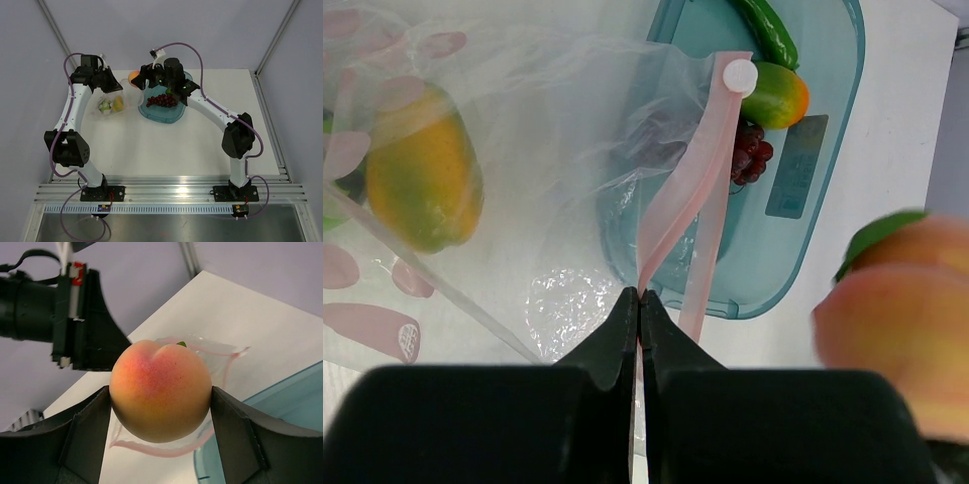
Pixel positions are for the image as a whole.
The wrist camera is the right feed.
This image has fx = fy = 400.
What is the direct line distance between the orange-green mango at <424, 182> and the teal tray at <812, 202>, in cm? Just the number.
38.0
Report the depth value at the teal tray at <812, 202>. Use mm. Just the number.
438
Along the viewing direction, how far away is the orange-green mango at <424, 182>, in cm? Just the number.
28.6
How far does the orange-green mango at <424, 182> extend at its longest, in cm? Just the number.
12.1
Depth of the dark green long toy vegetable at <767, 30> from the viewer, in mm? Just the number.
427
